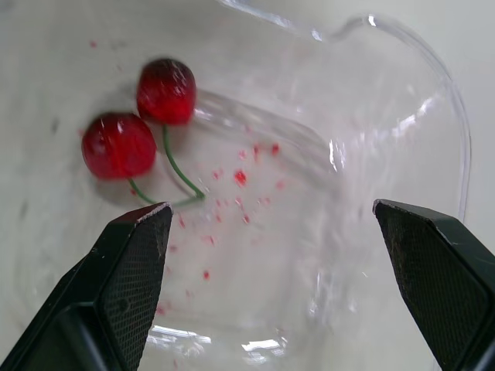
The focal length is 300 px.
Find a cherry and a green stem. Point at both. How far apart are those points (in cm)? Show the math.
Cherry: at (119, 147), depth ≈ 12.7 cm
Green stem: at (199, 196), depth ≈ 15.2 cm
Offset in the image plane ≈ 3.7 cm
Depth offset = 15.2 − 12.7 = 2.5 cm
Distance = √(offset in the image plane² + depth offset²) = √(3.7² + 2.5²) = 4.5 cm
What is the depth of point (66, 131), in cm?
14.4
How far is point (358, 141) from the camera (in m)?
0.17
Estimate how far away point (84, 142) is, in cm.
12.6
